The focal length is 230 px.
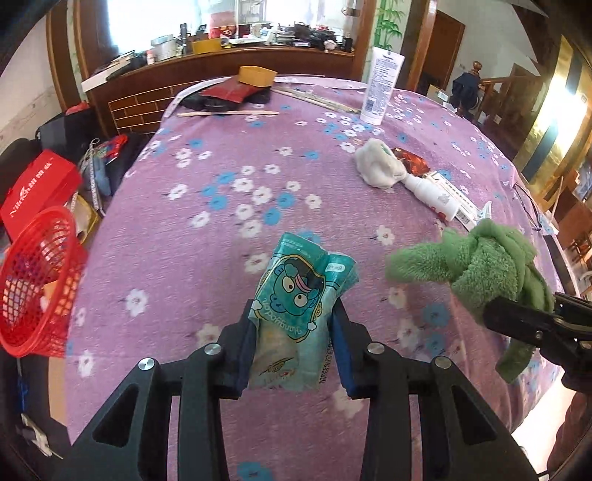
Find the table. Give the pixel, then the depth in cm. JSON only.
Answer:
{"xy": [207, 236], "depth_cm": 20.6}

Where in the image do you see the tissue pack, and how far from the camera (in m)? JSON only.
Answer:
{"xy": [296, 318], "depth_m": 0.106}

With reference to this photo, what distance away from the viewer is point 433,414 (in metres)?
0.05

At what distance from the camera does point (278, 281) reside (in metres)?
0.11

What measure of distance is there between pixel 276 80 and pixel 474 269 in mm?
588

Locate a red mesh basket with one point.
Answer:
(33,281)

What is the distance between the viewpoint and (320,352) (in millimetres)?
103

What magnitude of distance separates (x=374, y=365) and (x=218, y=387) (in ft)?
0.18

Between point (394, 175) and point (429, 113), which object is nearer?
point (394, 175)

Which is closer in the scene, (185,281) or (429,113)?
(185,281)

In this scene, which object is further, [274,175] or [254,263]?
[274,175]

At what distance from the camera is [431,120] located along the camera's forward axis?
0.47 meters

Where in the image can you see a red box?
(37, 185)

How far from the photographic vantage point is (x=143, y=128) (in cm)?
76.5

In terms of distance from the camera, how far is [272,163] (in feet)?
0.91

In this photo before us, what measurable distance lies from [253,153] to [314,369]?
0.893 ft

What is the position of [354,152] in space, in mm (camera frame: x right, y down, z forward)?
(87, -137, 307)

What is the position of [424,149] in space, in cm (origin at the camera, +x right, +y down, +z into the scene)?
(23.9, -17.8, 34.2)

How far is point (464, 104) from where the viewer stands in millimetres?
1818

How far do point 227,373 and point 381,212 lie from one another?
22.7cm

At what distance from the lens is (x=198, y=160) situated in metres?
0.27
